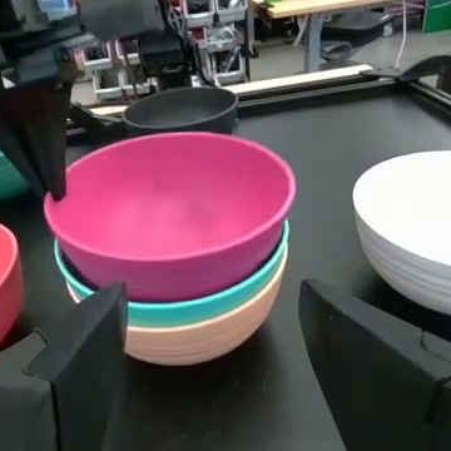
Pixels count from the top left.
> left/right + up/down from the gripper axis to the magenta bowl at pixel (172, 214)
left by 1.1 cm, down by 4.7 cm
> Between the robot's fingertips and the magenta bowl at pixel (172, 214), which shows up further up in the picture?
the magenta bowl at pixel (172, 214)
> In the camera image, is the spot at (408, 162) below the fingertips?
no
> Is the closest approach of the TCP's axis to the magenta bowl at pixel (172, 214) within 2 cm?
no
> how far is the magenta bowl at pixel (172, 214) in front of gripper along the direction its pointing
20.1 cm
